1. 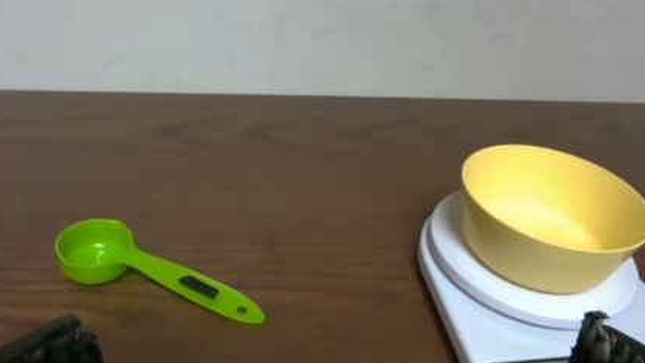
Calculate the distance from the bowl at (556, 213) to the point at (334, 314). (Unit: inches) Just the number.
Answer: 7.0
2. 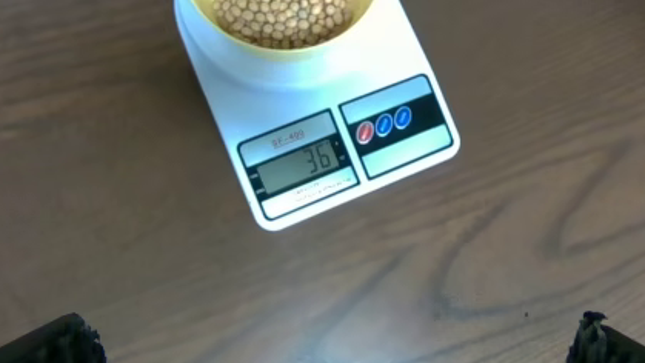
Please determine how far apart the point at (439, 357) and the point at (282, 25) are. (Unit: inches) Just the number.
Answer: 9.4
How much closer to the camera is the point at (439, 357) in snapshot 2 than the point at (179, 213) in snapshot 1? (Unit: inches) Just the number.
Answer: 2.6
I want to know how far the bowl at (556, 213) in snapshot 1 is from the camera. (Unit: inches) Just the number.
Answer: 14.2
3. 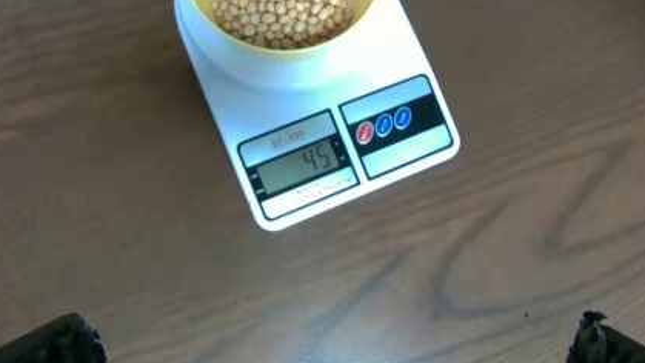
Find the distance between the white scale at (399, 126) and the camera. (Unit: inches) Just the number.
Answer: 13.4
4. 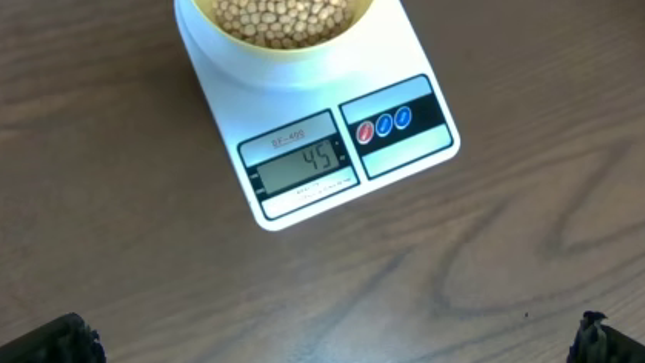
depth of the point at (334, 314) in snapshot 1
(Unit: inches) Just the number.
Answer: 12.7
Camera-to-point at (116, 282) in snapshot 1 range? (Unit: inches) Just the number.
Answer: 13.0
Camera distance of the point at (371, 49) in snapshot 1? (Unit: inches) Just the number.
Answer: 23.8
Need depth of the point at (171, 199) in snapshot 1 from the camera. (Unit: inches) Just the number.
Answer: 16.2
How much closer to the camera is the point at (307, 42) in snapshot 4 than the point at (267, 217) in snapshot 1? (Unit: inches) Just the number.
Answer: 3.5
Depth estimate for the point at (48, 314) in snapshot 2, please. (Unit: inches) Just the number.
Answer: 12.6
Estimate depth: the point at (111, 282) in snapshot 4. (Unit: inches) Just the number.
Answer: 12.9
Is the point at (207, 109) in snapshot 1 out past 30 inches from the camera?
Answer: no
